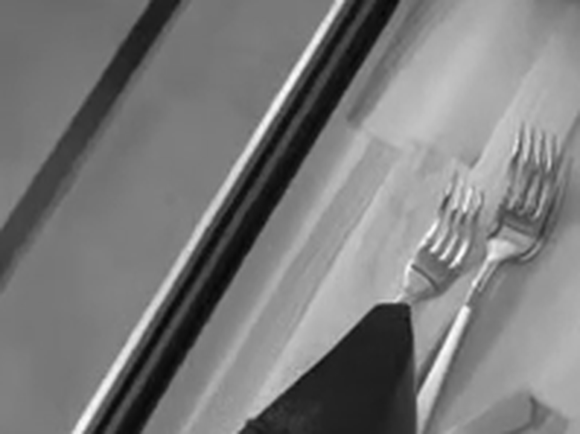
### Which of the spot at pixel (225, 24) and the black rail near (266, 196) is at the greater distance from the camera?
the spot at pixel (225, 24)

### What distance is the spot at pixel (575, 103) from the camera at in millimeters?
471 mm

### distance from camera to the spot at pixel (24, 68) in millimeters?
2105 mm

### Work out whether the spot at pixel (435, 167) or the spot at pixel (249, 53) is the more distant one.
the spot at pixel (249, 53)

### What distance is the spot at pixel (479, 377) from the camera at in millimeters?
456 mm

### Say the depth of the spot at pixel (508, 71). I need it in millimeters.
497 mm

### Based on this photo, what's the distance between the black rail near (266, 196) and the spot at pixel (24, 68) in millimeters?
1680 mm

